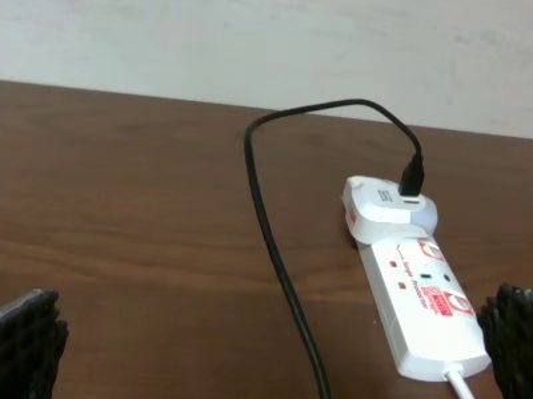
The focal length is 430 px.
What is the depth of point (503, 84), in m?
0.603
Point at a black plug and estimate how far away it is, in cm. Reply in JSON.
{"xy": [413, 176], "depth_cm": 37.4}
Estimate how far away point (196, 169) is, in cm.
45.7
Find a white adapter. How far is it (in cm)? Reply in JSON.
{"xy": [433, 333], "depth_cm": 28.4}
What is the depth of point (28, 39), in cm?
56.5
